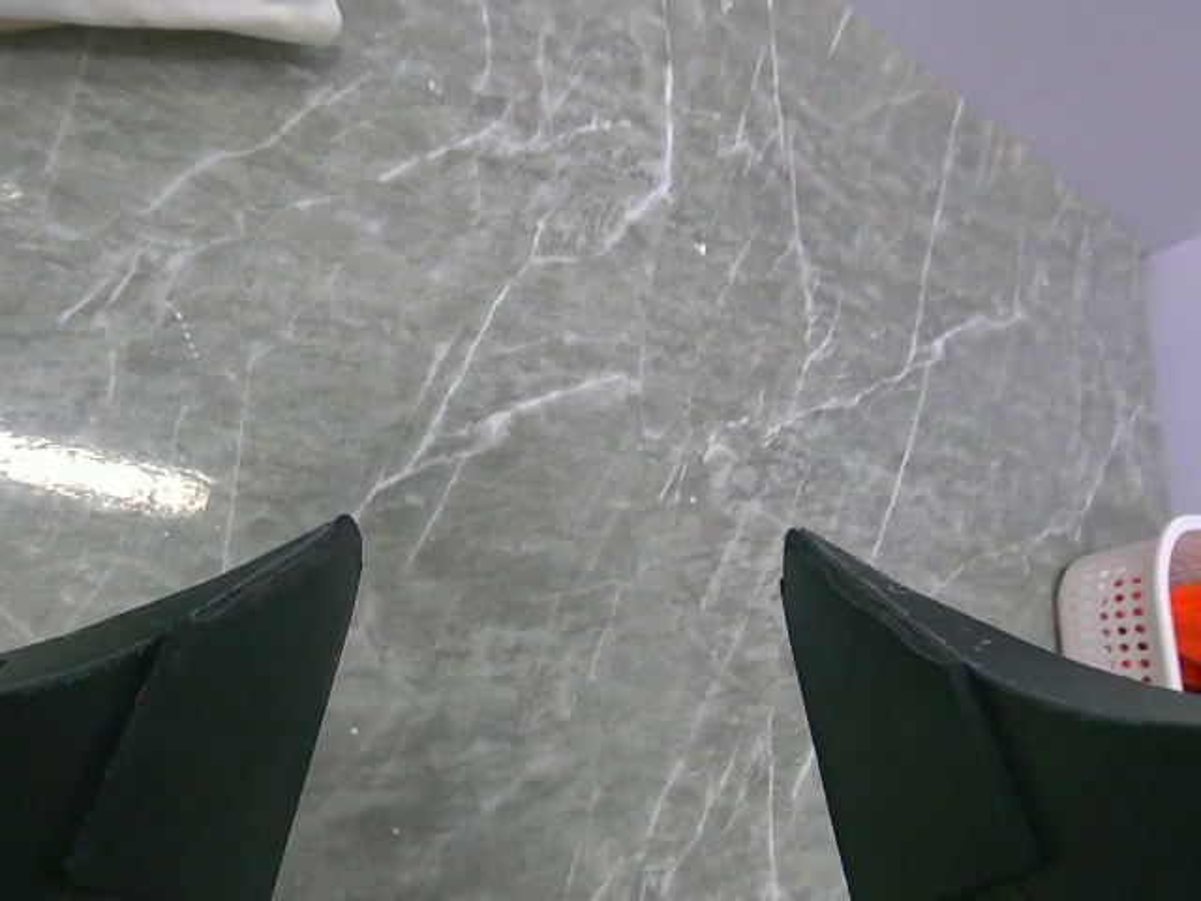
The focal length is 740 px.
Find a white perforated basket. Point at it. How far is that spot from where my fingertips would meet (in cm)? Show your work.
Where the fingertips would meet: pixel (568, 542), depth ≈ 14.9 cm
White perforated basket: pixel (1115, 592), depth ≈ 53.0 cm
Forward = object depth − fingertip depth = 53.0 − 14.9 = 38.1 cm
Right of the fingertips ≈ 38.4 cm
Down from the fingertips ≈ 8.2 cm
Total distance = √(forward² + right² + down²) = √(38.1² + 38.4² + 8.2²) = 54.7 cm
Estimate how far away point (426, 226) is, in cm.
35.9
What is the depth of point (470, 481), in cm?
34.4
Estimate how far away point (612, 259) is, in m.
0.415
